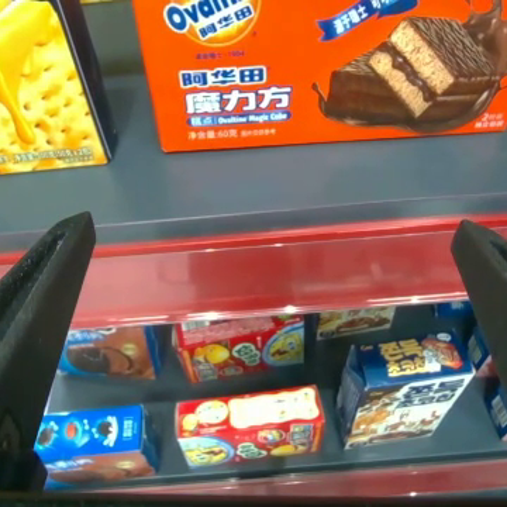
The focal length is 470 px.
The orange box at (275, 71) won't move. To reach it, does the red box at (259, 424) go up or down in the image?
up
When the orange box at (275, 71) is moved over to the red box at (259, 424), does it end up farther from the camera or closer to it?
farther
